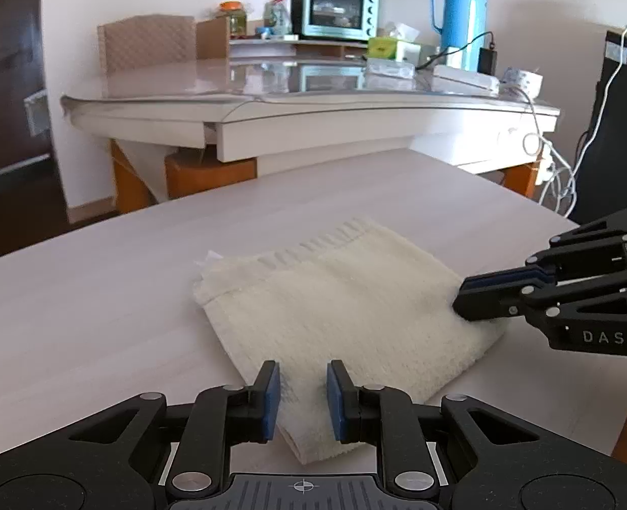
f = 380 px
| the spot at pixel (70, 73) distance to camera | 1.29 meters |
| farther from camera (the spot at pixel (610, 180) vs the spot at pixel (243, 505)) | the spot at pixel (610, 180) |
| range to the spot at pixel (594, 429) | 0.15 meters |
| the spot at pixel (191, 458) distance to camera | 0.06 meters |
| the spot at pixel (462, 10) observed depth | 0.82 meters |
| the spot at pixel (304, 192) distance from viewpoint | 0.38 meters |
